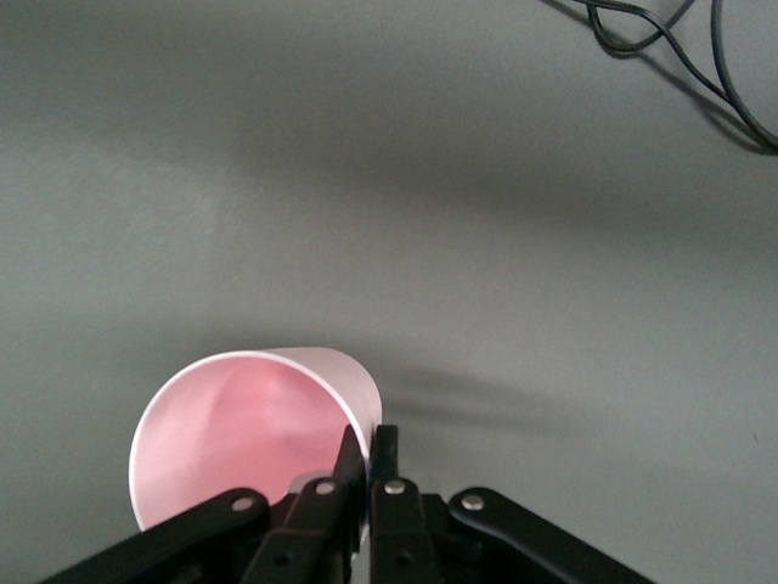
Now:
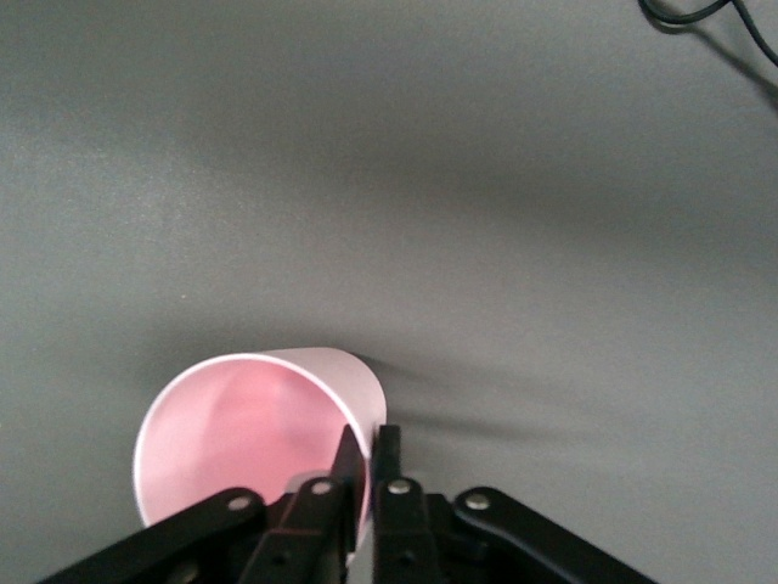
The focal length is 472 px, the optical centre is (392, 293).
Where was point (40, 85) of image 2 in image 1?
[120, 115]
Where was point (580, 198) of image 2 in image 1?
[550, 194]
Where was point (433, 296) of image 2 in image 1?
[433, 274]
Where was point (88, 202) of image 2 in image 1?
[158, 205]
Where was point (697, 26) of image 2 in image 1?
[642, 52]
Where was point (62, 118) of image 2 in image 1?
[137, 140]
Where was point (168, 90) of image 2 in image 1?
[220, 115]
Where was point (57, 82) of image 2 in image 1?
[133, 111]
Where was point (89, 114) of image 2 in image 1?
[158, 136]
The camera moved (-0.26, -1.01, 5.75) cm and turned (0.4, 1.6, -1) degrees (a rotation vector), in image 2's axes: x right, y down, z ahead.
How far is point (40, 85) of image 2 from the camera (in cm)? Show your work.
In image 1: (120, 115)
Lens distortion: small
With the camera's turn undone = (120, 115) rotated by (-0.4, -1.6, 1) degrees = (106, 111)
Disparity in x = 106 - 40 = 66 px
Pixels from centre = 106 - 392 = -286 px
Depth = (focal length × move right - pixels from centre × move ahead) / disparity = (472 × (-0.26) - (-286) × 5.75) / 66 = (-122.72 - (-1644.5)) / 66 = 1521.78 / 66 = 23.1 cm
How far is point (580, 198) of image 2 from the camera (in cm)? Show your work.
In image 1: (550, 194)
Lens distortion: small
With the camera's turn undone = (550, 194) rotated by (-0.4, -1.6, 1) degrees = (537, 201)
Disparity in x = 537 - 580 = -43 px
Pixels from centre = 537 - 392 = 145 px
Depth = (focal length × move right - pixels from centre × move ahead) / disparity = (472 × (-0.26) - 145 × 5.75) / (-43) = (-122.72 - 833.75) / (-43) = -956.47 / (-43) = 22.2 cm
